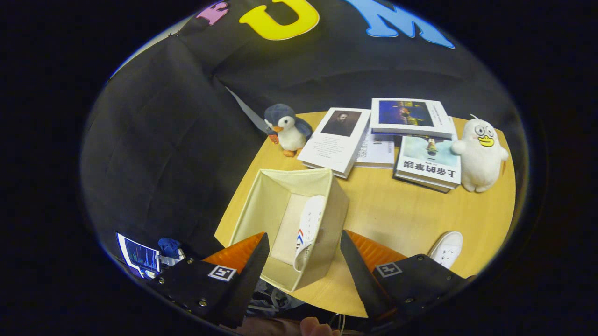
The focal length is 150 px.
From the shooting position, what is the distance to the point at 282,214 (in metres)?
0.46

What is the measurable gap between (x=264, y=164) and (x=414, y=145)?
0.58m

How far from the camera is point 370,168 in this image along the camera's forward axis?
1.328 ft

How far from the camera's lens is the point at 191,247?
0.75m

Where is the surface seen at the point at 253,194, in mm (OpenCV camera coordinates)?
(-125, 59, 364)

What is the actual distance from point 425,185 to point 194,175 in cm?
113.7

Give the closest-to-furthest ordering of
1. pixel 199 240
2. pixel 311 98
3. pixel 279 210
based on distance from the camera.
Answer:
pixel 279 210 → pixel 311 98 → pixel 199 240

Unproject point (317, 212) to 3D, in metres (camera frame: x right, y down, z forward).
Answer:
(0.032, 0.107, 0.361)

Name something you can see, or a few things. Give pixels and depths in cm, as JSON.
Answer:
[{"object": "counter", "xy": [398, 209], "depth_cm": 31.0}]

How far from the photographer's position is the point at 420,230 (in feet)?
0.83

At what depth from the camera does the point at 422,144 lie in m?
0.29

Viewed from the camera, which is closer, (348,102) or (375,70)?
(375,70)

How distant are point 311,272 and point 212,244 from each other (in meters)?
1.05

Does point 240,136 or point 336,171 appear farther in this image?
point 240,136

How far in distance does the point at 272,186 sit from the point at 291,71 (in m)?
0.59

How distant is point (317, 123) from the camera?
64.4cm

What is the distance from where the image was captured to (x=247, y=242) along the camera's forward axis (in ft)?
0.39

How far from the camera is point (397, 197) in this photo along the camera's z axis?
1.072 ft
